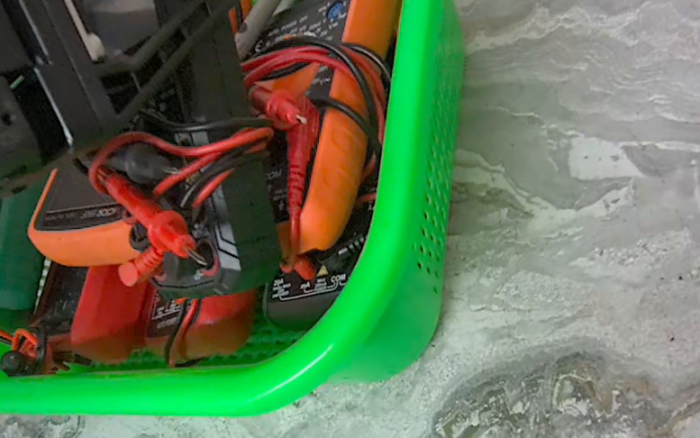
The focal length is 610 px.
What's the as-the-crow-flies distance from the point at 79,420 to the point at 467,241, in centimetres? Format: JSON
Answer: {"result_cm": 31.2}
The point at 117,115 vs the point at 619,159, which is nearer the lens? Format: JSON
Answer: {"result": "point at 117,115"}
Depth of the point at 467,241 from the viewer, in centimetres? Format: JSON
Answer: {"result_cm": 29.7}
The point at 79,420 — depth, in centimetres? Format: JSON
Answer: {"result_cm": 43.5}
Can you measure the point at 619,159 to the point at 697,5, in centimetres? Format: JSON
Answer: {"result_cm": 7.5}
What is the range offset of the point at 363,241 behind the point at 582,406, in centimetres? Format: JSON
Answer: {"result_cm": 4.2}
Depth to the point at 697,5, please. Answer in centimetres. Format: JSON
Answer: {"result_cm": 27.9}
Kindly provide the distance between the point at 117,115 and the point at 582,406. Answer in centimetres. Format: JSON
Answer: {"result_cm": 18.9}
